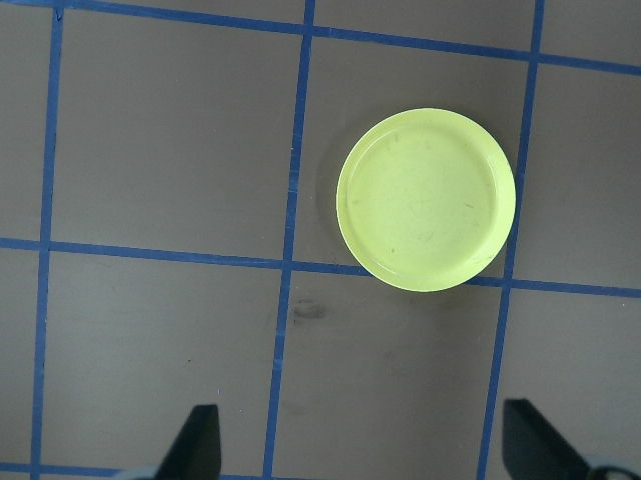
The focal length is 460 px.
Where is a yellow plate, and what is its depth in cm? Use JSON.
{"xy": [426, 189], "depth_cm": 47.9}
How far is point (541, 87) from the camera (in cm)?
48.1
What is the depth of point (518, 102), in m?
0.481
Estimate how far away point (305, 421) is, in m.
0.499
